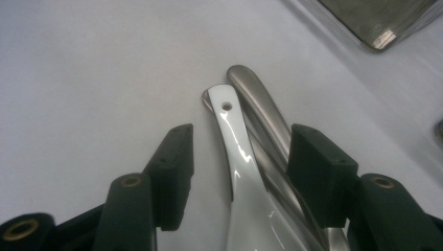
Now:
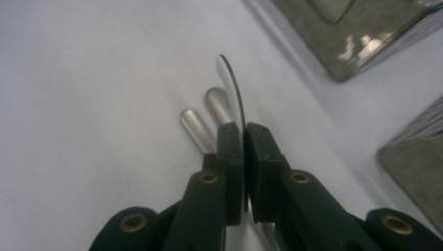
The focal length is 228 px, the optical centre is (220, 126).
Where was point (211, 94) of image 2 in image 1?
[232, 72]
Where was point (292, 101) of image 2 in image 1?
[324, 76]
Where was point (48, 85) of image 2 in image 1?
[62, 73]
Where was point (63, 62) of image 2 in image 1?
[77, 50]
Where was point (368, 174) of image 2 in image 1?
[427, 152]
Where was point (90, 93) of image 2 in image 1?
[104, 79]
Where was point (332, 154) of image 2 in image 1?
[379, 130]
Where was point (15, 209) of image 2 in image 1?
[26, 202]
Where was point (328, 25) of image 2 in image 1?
out of view
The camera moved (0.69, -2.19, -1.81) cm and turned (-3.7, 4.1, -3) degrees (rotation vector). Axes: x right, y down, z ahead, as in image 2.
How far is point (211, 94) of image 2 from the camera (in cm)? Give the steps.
Same point in image 1: (232, 72)
Lens distortion: small
Without the rotation = (232, 72) rotated by (3.7, -4.1, 3) degrees = (219, 57)
Disparity in y = 57 − 94 = -37 px
Pixels from centre = 57 − 126 = -69 px
Depth = (focal length × move down − pixels from centre × move ahead) ÷ disparity = (228 × (-2.19) − (-69) × (-1.81)) ÷ (-37) = (-499.32 − 124.89) ÷ (-37) = -624.21 ÷ (-37) = 16.9 cm
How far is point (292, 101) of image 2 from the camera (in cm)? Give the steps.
Same point in image 1: (324, 76)
Lens distortion: small
Without the rotation = (324, 76) rotated by (3.7, -4.1, 3) degrees = (309, 67)
Disparity in y = 67 − 101 = -34 px
Pixels from centre = 67 − 126 = -59 px
Depth = (focal length × move down − pixels from centre × move ahead) ÷ disparity = (228 × (-2.19) − (-59) × (-1.81)) ÷ (-34) = (-499.32 − 106.79) ÷ (-34) = -606.11 ÷ (-34) = 17.8 cm
